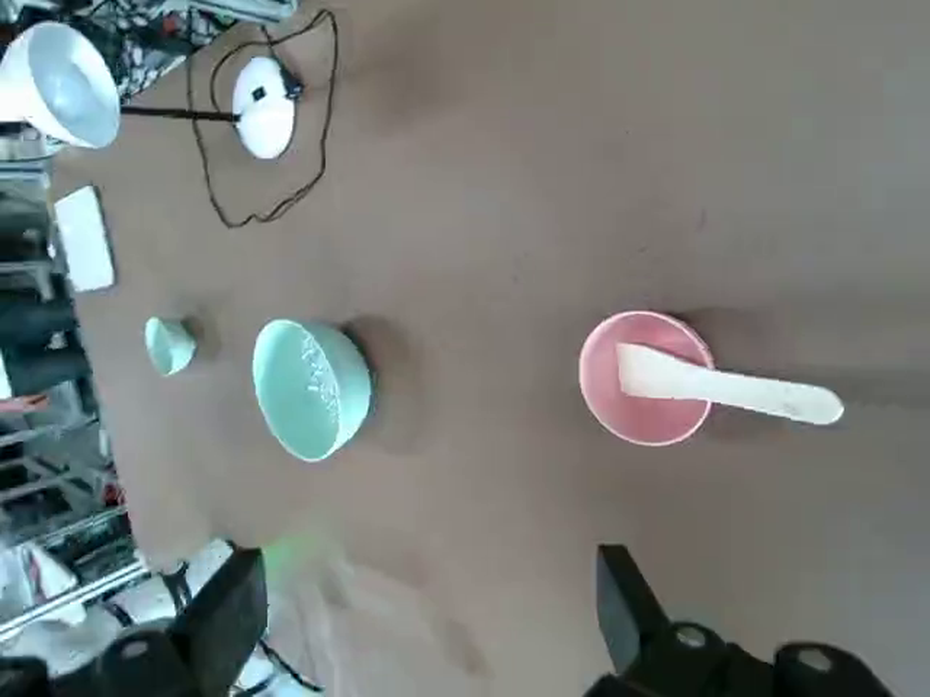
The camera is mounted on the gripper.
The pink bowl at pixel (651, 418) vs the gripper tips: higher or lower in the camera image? Higher
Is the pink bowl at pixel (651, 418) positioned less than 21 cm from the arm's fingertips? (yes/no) No
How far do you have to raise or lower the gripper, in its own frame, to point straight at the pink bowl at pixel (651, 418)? 4.9 cm down
